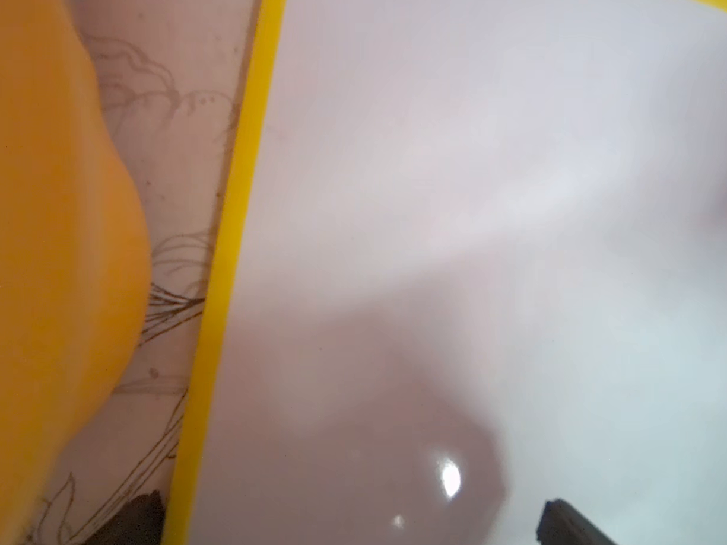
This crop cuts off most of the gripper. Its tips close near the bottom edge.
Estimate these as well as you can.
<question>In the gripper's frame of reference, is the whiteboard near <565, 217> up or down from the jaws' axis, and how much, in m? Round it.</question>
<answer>Up by 0.06 metres.</answer>
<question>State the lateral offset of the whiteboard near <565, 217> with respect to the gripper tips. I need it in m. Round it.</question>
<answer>Right by 0.06 metres.</answer>
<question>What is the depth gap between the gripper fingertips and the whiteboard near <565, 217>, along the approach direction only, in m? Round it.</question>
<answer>Approx. 0.04 metres.</answer>
